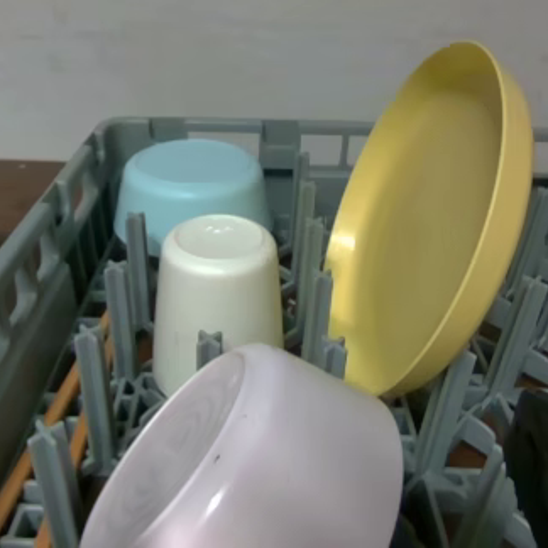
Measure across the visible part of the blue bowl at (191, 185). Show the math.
Actual size ≈ 10.2 cm
Opposite edges: (118, 208), (262, 173)
Size in the image = √((262 − 118)² + (208 − 173)²) = 148 px
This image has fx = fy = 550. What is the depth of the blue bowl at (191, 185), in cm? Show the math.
Depth = focal length × actual size / size in the image = 550 × 10.2 / 148 = 37.9 cm
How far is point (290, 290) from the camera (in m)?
0.400
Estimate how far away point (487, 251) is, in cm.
19.2
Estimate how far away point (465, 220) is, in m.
0.258
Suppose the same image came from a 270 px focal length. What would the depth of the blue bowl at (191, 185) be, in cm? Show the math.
Depth = focal length × actual size / size in the image = 270 × 10.2 / 148 = 18.6 cm
